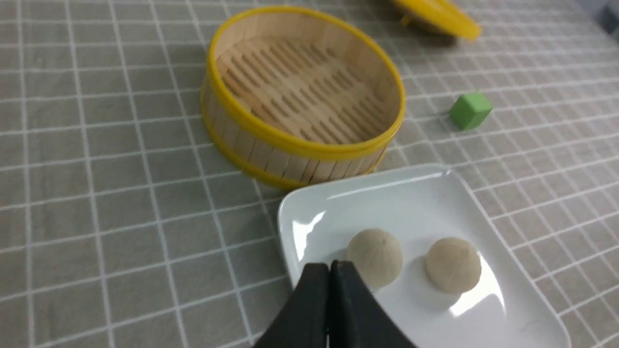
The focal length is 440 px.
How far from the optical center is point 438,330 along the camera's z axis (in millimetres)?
395

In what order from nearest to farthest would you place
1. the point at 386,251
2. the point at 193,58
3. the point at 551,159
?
the point at 386,251 → the point at 193,58 → the point at 551,159

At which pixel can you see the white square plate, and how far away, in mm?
(411, 194), 497 mm

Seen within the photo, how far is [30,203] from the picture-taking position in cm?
37.1

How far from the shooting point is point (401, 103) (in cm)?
47.7

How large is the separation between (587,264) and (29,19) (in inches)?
28.14

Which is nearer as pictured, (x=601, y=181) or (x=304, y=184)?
(x=304, y=184)

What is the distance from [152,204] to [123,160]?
0.058 meters

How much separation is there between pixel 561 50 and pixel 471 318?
69.5cm

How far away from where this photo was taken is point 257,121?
40.1 centimetres

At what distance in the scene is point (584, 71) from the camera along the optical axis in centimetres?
84.6

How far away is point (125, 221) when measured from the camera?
0.385m

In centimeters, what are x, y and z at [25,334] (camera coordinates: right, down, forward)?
(-20.1, 10.9, 30.8)

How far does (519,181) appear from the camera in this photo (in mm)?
586

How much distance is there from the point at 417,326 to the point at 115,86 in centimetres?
39.7

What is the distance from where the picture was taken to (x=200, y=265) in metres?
0.379

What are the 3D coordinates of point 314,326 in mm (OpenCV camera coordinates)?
(0, 28, 83)

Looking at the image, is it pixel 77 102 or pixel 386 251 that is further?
pixel 77 102
